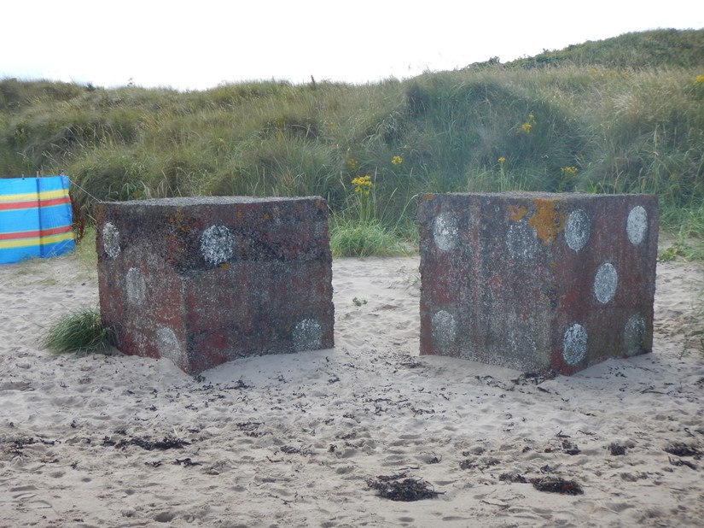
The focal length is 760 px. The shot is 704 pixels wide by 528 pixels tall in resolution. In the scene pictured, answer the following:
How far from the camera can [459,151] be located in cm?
955

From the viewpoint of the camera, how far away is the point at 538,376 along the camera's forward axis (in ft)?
12.3

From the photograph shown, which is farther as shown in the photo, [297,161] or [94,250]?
[297,161]

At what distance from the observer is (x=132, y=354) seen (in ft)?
14.1

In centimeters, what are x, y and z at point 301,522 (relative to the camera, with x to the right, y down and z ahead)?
(-16, 80, 234)

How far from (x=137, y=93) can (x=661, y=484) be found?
16401 millimetres

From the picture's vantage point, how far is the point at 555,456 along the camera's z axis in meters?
2.83

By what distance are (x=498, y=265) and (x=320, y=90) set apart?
1027cm

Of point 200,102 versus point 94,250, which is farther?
point 200,102

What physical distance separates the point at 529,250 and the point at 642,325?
95 cm

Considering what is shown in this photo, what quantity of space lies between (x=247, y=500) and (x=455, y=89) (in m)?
8.59

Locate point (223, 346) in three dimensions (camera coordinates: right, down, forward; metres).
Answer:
(-0.68, 0.44, 4.01)

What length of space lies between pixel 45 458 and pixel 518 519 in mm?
1803

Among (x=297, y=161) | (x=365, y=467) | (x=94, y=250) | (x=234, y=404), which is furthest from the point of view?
(x=297, y=161)

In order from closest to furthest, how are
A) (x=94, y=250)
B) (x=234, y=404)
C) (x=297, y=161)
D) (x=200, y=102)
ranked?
(x=234, y=404) → (x=94, y=250) → (x=297, y=161) → (x=200, y=102)

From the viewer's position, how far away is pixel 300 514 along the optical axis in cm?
239

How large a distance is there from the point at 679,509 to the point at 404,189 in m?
6.92

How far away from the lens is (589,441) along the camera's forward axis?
9.75ft

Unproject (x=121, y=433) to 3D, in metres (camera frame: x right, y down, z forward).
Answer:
(-0.98, 0.72, 3.20)

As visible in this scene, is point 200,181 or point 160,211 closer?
point 160,211

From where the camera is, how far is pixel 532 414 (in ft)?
10.8

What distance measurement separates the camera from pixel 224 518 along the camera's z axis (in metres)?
2.37

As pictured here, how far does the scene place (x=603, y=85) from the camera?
11.4 meters
